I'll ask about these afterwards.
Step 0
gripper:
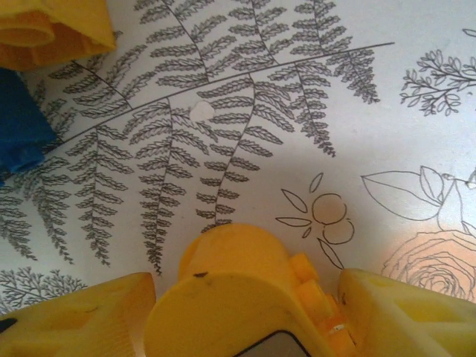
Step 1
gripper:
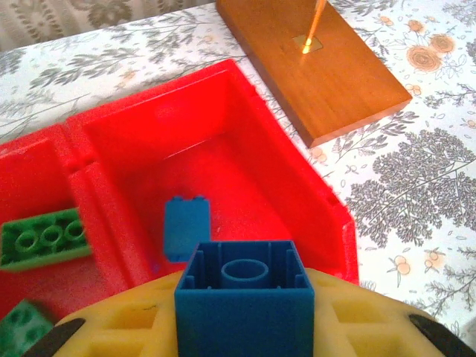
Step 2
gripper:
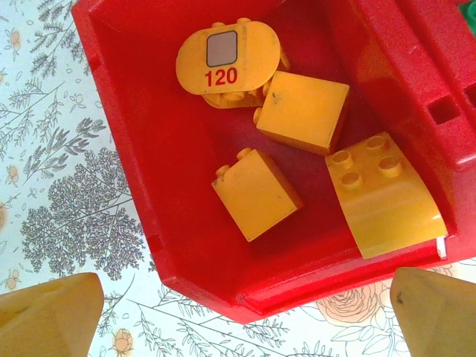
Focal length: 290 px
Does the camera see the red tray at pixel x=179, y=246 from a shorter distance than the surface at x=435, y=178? no
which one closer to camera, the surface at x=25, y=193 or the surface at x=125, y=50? the surface at x=125, y=50
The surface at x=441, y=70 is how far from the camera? Estimated at 85 mm.
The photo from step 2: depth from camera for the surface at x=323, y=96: 140 mm, roughly.
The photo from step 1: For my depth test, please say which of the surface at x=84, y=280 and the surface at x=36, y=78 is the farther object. The surface at x=36, y=78 is further.
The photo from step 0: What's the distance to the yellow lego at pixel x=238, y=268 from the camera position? The camera is 71 mm from the yellow lego at pixel x=238, y=268.
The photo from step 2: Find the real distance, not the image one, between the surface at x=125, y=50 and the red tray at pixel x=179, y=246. They're about 105 mm apart.
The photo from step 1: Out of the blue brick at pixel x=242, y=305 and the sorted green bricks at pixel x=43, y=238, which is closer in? Closer: the blue brick
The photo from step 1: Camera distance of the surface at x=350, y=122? Maybe 268 mm.
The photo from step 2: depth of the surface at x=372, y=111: That's 154 mm.
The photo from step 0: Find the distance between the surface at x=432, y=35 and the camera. It's about 79 mm away.
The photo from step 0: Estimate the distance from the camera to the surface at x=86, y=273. The camera is 98 mm from the surface at x=86, y=273.
